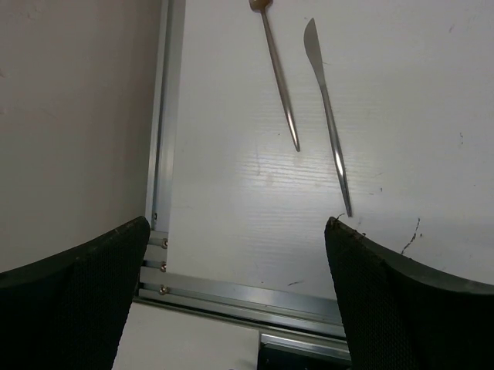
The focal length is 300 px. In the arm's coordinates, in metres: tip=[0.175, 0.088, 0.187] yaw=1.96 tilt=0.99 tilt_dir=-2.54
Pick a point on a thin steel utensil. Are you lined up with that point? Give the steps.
Thin steel utensil: pixel (311, 40)
Where the gripper would land, going straight down: (293, 215)
Gap right in the picture ≈ 0.021 m
Gap up in the picture ≈ 0.185 m
Picture right, in the arm's axes = (cos(yaw), sin(yaw)) = (cos(1.96), sin(1.96)) = (-0.379, 0.925)
Picture up, in the arm's axes = (-sin(yaw), cos(yaw)) = (-0.925, -0.379)
Move = gap right × picture right + gap up × picture up = 0.021 × (-0.379, 0.925) + 0.185 × (-0.925, -0.379) = (-0.179, -0.051) m
Target = tip + move = (0.175, 0.088) + (-0.179, -0.051) = (-0.004, 0.037) m
Distance to move = √((-0.179)² + (-0.051)²) = 0.186 m
Lined up (within 0.02 m)? 0.186 ≥ 0.02, so no
